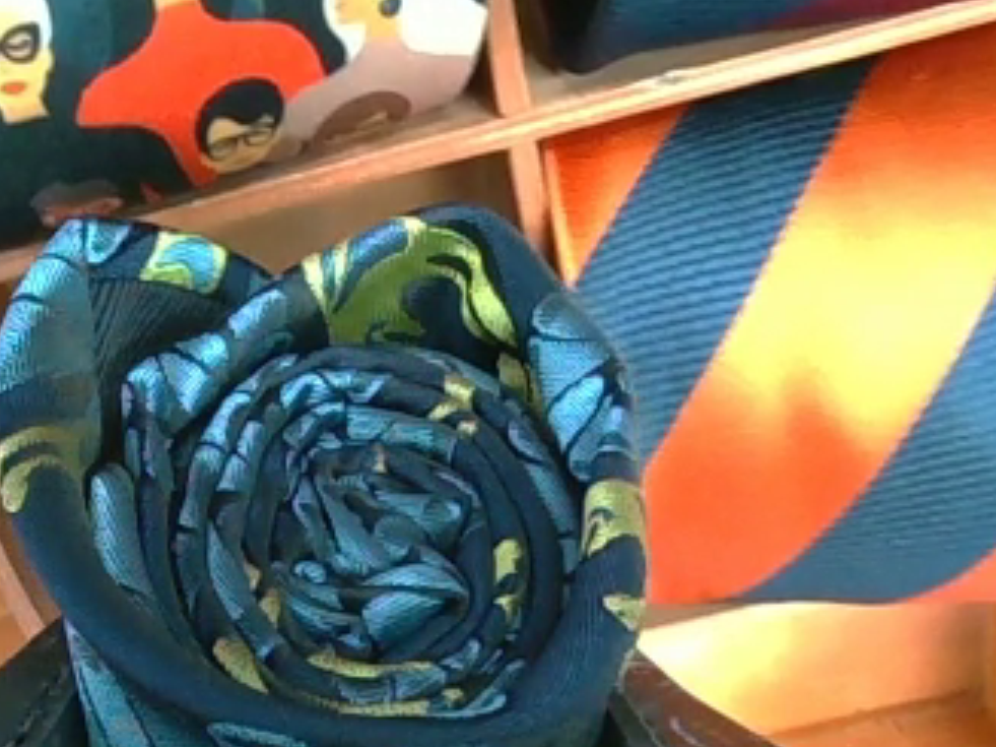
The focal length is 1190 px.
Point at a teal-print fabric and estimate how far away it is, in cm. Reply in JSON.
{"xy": [327, 498], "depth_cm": 11.6}
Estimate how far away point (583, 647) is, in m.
0.098
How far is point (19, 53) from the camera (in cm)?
10.9
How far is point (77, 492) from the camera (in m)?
0.101
